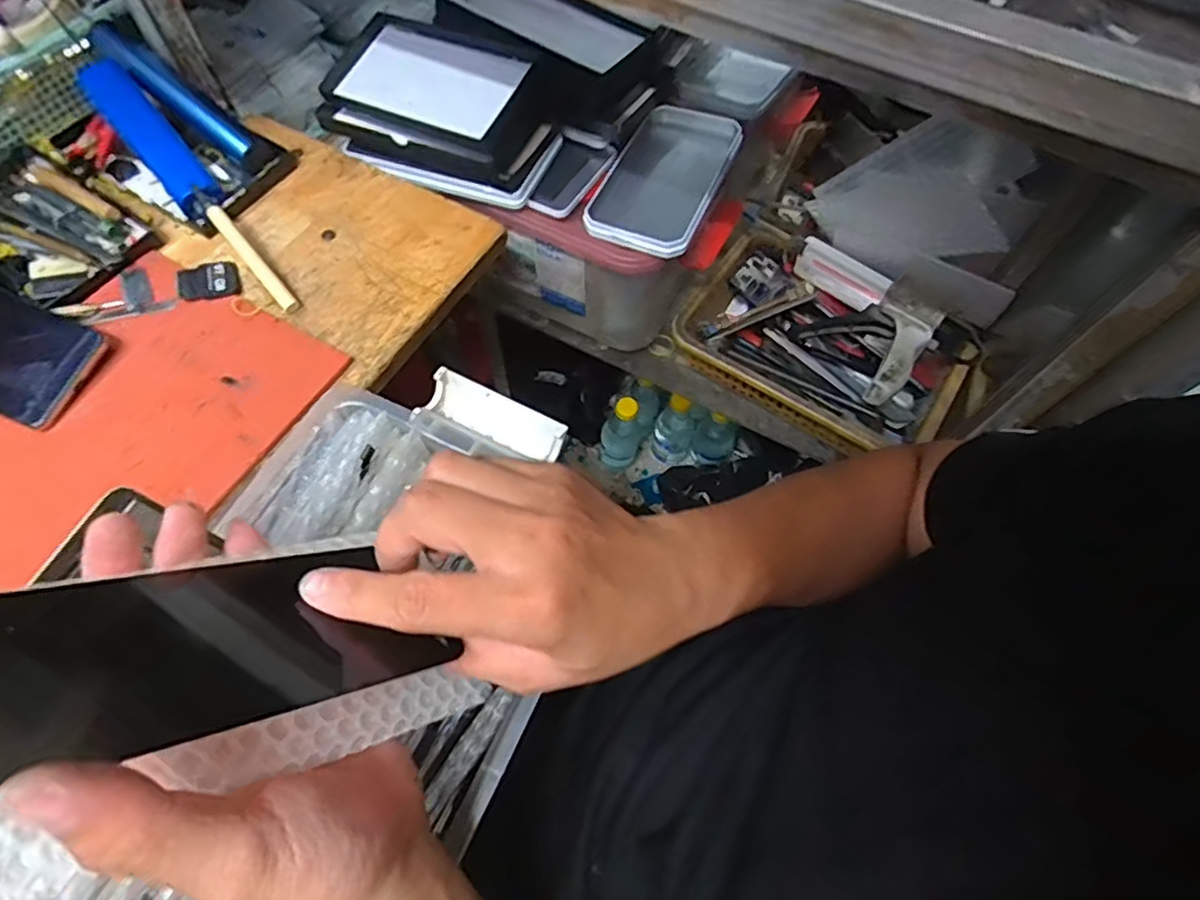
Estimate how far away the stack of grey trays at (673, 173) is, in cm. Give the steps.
Edges: (699, 111), (628, 249)
Real span ≈ 14.3 cm
Apparent span = √((699 − 628)² + (249 − 111)²) = 155 px
Focal length ≈ 630 px
Depth = focal length × real span / apparent span = 630 × 14.3 / 155 = 58.1 cm
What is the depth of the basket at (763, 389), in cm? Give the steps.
Edges: (742, 230), (851, 455)
Real span ≈ 24.9 cm
Apparent span = √((851 − 742)² + (455 − 230)²) = 250 px
Depth = focal length × real span / apparent span = 630 × 24.9 / 250 = 62.7 cm
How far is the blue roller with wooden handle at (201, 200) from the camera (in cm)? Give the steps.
Edges: (88, 63), (295, 308)
Real span ≈ 24.7 cm
Apparent span = √((295 − 88)² + (308 − 63)²) = 321 px
Depth = focal length × real span / apparent span = 630 × 24.7 / 321 = 48.5 cm
